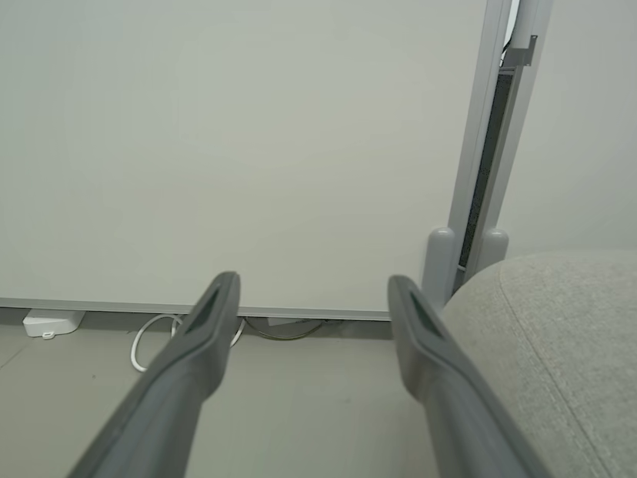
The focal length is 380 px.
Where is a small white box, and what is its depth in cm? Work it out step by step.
Location: (51, 323)
Opposite edges: (23, 323), (78, 325)
Apparent span = sqrt((78 - 23)^2 + (325 - 323)^2) = 55 px
Actual span: about 9.9 cm
Depth = focal length * actual span / apparent span = 380 * 9.9 / 55 = 68.4 cm
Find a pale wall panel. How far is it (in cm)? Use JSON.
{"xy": [174, 146], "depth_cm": 53.6}
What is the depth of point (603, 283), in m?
0.236
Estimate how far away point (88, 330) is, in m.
0.730
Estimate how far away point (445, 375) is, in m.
0.073
